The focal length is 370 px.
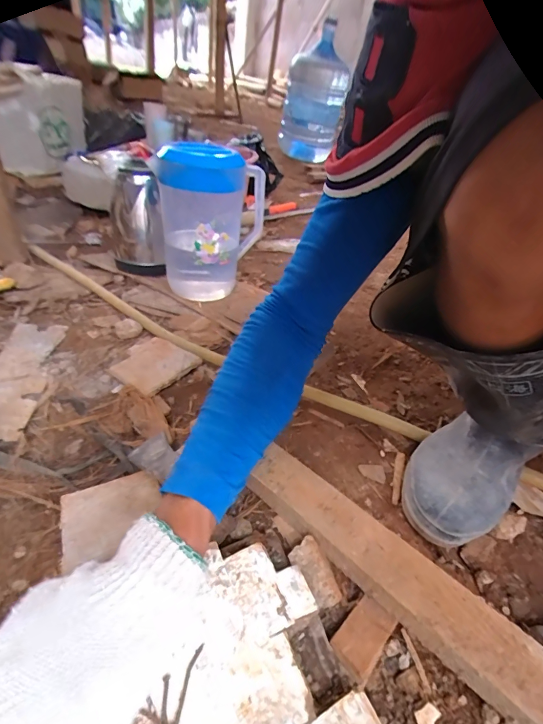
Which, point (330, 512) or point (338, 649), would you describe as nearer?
point (338, 649)

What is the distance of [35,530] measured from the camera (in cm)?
39.4

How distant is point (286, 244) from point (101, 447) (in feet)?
2.356

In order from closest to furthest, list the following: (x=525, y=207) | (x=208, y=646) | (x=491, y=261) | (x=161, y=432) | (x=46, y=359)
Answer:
1. (x=525, y=207)
2. (x=491, y=261)
3. (x=208, y=646)
4. (x=161, y=432)
5. (x=46, y=359)

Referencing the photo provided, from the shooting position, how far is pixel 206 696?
10.50 inches

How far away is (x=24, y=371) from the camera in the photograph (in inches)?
22.21

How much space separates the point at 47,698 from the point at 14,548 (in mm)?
256

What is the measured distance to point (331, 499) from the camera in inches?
15.85

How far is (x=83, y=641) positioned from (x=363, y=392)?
1.569ft

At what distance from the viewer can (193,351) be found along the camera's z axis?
63.8 cm

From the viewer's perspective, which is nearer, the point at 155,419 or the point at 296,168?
the point at 155,419

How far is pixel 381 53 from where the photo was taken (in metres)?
0.209

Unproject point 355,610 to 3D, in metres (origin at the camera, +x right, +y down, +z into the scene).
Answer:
(0.080, 0.236, 0.347)

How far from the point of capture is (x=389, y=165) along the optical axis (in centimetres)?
21.8

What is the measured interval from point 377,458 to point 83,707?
388 mm

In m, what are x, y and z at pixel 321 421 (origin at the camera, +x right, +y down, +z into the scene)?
(0.073, 0.087, 0.538)

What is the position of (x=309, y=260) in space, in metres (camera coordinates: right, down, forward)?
(0.032, -0.084, 0.302)

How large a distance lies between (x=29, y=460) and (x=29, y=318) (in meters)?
0.344

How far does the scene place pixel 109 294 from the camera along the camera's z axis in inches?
29.73

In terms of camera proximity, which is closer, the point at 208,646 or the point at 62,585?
the point at 62,585

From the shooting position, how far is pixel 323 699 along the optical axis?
288 millimetres

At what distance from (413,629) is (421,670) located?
31 millimetres

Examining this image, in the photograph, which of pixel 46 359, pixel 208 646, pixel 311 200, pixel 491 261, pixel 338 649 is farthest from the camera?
pixel 311 200
